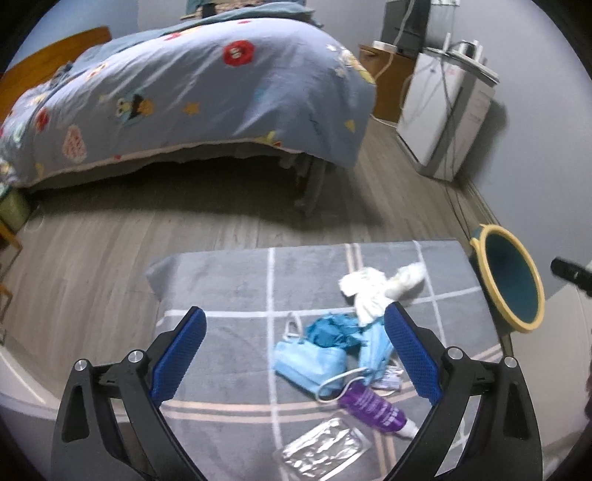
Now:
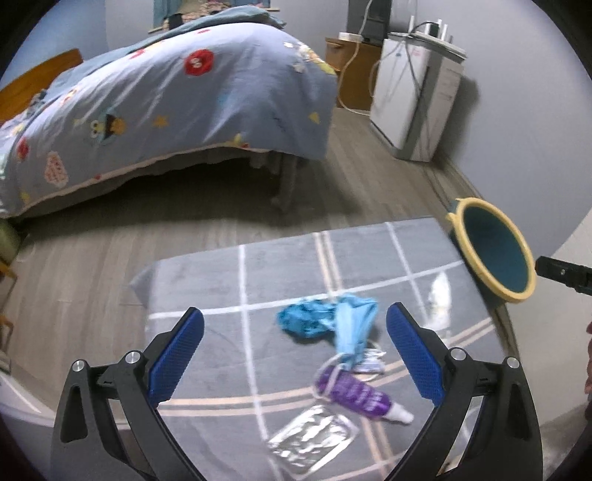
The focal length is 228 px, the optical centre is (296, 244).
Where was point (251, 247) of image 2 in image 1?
[281, 251]
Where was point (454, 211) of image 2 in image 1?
[478, 237]
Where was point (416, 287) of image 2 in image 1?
[437, 309]
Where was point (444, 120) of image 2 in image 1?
[470, 141]
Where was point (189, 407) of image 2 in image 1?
[202, 411]
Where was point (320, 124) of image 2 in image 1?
[355, 132]
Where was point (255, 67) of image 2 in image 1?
[296, 65]
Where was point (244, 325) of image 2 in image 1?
[269, 332]
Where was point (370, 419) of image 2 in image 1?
[383, 434]
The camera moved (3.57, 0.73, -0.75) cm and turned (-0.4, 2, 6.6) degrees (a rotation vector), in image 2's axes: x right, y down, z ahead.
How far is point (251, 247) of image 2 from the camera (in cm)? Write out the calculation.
Same point in image 1: (281, 251)
Lens distortion: small
Without the rotation = (281, 251) rotated by (0.4, -2, -6.6) degrees = (274, 252)
Parallax in x = 274 - 251 = 23 px
Pixels from centre = 274 - 296 = -22 px
Depth = (focal length × move right - pixels from centre × move ahead) / parallax = (228 × 3.57 - (-22) × (-0.75)) / 23 = (813.96 - 16.5) / 23 = 797.46 / 23 = 34.7 cm
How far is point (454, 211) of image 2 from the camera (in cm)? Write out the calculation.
Same point in image 1: (478, 237)
Lens distortion: too large to triangulate
Depth by eye ≈ 37.4 cm
